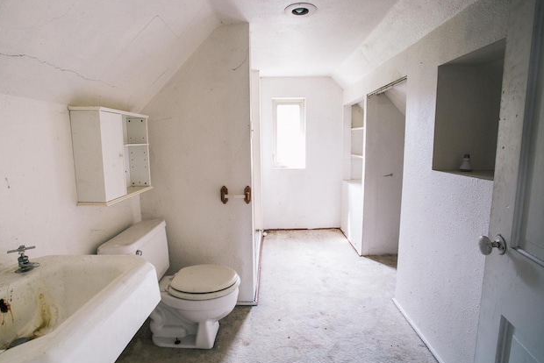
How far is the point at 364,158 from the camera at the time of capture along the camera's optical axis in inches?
112

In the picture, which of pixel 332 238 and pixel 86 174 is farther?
pixel 332 238

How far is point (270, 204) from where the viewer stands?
3746 mm

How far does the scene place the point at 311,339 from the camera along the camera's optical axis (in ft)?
5.78

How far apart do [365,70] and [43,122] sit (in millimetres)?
2485

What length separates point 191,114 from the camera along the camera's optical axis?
196cm

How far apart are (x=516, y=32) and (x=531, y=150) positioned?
327 mm

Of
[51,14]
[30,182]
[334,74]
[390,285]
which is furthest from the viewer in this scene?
[334,74]

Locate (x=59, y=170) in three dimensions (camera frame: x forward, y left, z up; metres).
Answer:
(1.32, 1.00, 0.05)

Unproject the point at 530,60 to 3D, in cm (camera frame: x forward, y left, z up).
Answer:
(73, -66, 31)

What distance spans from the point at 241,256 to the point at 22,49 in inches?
64.5

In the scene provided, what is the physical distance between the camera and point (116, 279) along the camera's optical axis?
35.9 inches

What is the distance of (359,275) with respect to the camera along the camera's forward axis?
255 centimetres

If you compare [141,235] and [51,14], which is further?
[141,235]

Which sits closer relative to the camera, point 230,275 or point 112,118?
point 112,118

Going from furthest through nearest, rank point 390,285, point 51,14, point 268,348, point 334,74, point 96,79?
point 334,74 → point 390,285 → point 268,348 → point 96,79 → point 51,14

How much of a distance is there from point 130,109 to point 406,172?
1.91m

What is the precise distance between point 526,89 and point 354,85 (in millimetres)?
2484

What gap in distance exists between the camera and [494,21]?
1.16m

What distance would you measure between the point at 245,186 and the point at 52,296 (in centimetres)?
122

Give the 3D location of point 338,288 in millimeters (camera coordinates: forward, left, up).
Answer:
(2340, -551, -894)

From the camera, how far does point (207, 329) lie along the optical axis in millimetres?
1660

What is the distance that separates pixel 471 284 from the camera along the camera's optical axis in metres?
1.32
